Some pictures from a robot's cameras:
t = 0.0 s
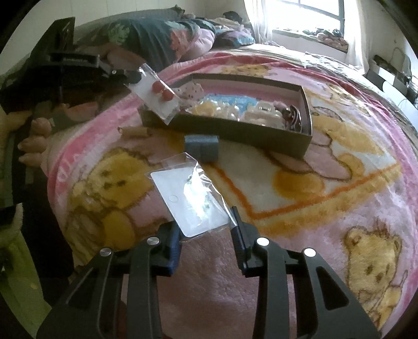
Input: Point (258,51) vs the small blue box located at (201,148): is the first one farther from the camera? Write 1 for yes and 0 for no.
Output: 1
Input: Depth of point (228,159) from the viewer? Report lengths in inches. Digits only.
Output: 8.3
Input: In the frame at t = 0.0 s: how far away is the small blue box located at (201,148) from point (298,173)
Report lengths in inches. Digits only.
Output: 5.1
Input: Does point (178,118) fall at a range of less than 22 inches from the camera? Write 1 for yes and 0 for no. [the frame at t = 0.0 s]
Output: 1
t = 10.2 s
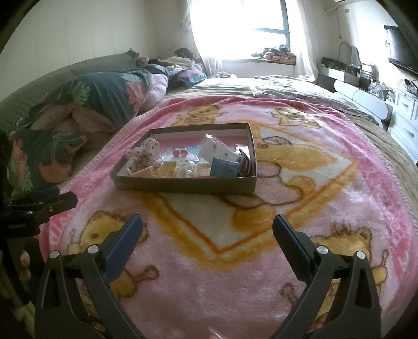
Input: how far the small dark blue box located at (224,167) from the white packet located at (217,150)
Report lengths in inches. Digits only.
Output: 1.6
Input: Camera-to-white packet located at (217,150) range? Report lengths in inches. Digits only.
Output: 11.0
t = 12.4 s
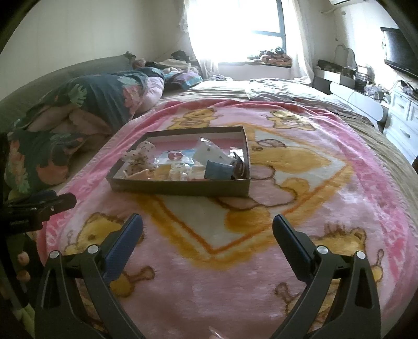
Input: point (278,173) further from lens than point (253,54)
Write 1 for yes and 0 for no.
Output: 0
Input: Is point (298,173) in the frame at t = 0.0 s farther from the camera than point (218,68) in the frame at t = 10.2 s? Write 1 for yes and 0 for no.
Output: 0
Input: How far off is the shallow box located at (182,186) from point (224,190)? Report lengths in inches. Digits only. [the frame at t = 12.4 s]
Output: 2.8
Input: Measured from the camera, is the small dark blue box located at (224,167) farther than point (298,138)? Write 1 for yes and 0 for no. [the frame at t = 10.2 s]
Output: 0
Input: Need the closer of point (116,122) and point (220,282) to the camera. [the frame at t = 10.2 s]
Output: point (220,282)
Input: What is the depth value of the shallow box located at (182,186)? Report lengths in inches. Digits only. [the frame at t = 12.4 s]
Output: 10.8
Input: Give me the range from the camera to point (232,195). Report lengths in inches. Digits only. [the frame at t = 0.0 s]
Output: 6.7
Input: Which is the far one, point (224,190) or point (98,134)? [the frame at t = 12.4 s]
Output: point (98,134)
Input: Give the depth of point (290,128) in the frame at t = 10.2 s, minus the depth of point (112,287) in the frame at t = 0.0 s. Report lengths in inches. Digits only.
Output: 16.0
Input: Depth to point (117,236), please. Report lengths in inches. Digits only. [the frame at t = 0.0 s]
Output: 6.0
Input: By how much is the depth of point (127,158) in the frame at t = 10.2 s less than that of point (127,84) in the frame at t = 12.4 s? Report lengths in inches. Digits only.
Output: 7.8
